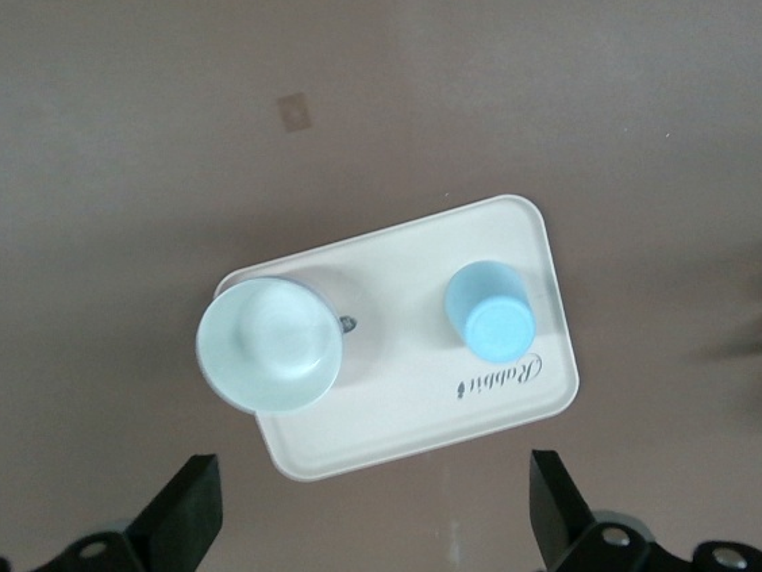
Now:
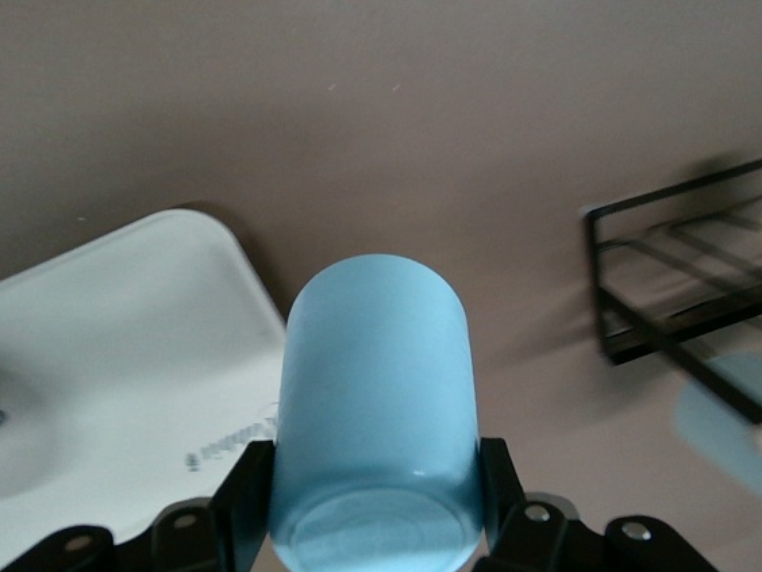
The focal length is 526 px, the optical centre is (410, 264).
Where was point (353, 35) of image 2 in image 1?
[647, 98]
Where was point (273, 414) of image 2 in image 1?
[529, 362]
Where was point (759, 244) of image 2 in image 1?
out of view
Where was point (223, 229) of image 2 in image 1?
[536, 214]
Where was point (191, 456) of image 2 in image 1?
[463, 383]
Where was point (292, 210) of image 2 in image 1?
[581, 209]
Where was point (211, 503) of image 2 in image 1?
on the gripper
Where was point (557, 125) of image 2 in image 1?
out of view
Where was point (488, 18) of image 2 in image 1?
[739, 96]
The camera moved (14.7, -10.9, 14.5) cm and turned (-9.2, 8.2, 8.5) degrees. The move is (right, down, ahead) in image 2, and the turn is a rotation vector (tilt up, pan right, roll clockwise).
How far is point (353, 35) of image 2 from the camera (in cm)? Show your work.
In image 1: (647, 98)
Lens distortion: small
With the camera's turn undone = (647, 98) rotated by (9.2, -8.2, -8.5) degrees = (541, -19)
Parallax in x = 541 - 353 = 188 px
Pixels from centre = 541 - 410 = 131 px
Depth = (focal length * move right - pixels from centre * move ahead) / parallax = (526 * 14.7 - 131 * 14.5) / 188 = (7732.2 - 1899.5) / 188 = 5832.7 / 188 = 31.0 cm
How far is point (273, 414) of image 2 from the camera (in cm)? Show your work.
In image 1: (529, 362)
Lens distortion: small
With the camera's turn undone = (529, 362) rotated by (9.2, -8.2, -8.5) degrees = (457, 263)
Parallax in x = 457 - 273 = 184 px
Pixels from centre = 457 - 410 = 47 px
Depth = (focal length * move right - pixels from centre * move ahead) / parallax = (526 * 14.7 - 47 * 14.5) / 184 = (7732.2 - 681.5) / 184 = 7050.7 / 184 = 38.3 cm
